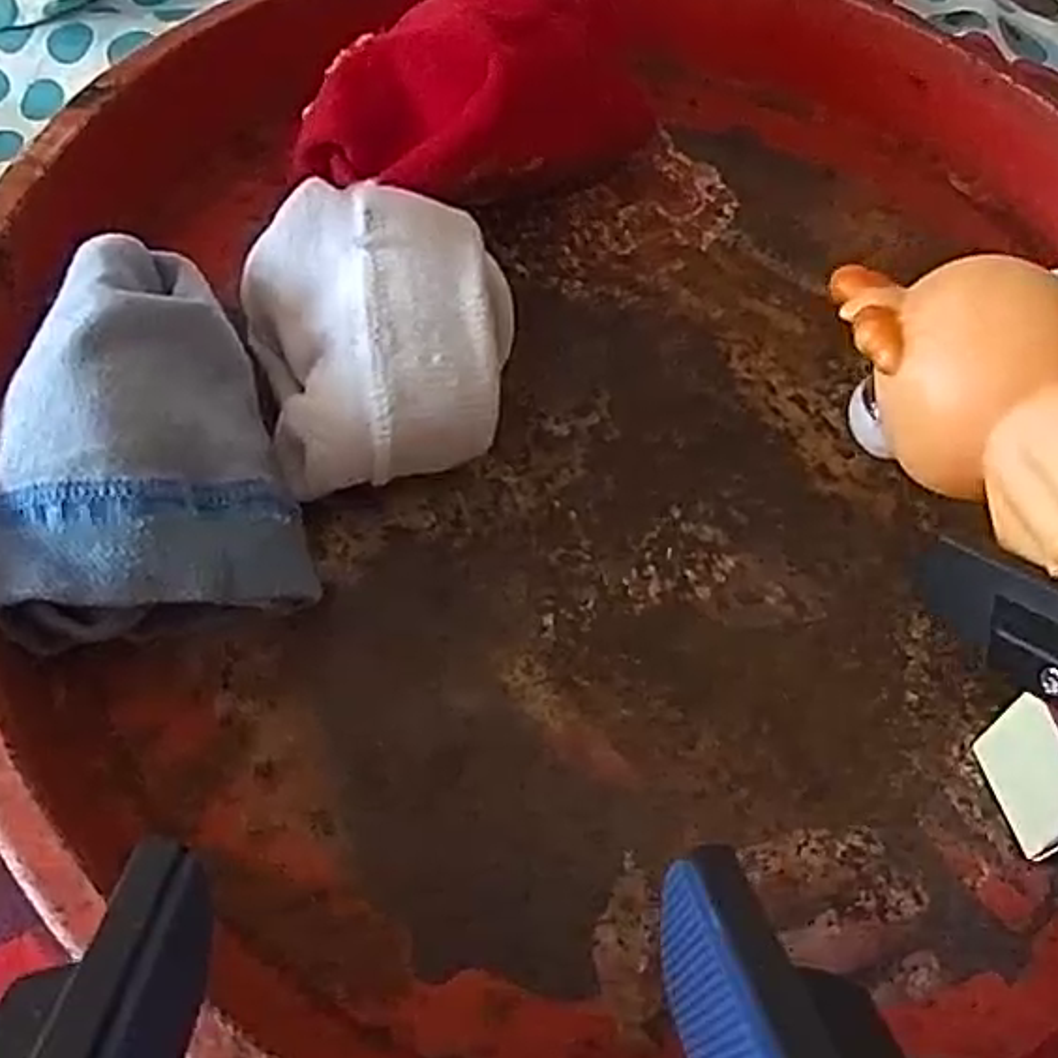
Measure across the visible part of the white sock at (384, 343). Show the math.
True span ≈ 5.6 cm
Edge pixels: (350, 188), (414, 474)
Span in pixels = √((414 - 350)² + (474 - 188)²) = 293 px
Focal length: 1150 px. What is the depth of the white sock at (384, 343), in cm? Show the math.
Distance = focal length × true span / span in pixels = 1150 × 5.6 / 293 = 22.0 cm
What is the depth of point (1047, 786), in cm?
19.2
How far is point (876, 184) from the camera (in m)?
0.30
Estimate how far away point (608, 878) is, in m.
0.20
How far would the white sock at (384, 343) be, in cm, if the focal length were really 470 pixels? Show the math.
Distance = focal length × true span / span in pixels = 470 × 5.6 / 293 = 9.0 cm
